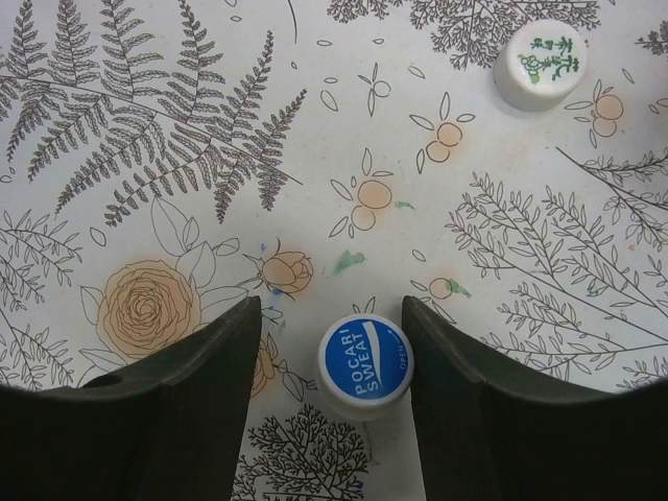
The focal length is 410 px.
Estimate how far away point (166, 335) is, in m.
0.16
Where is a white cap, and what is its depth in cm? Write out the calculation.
Position in the image: (541, 65)
Opposite edges: (512, 36), (569, 93)
Span in the image = sqrt((569 - 512)**2 + (93 - 36)**2) = 81 px
True span ~ 2.9 cm
Depth = focal length * true span / span in the image = 410 * 2.9 / 81 = 14.7 cm
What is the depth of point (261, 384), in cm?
15.4
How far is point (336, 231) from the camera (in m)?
0.16
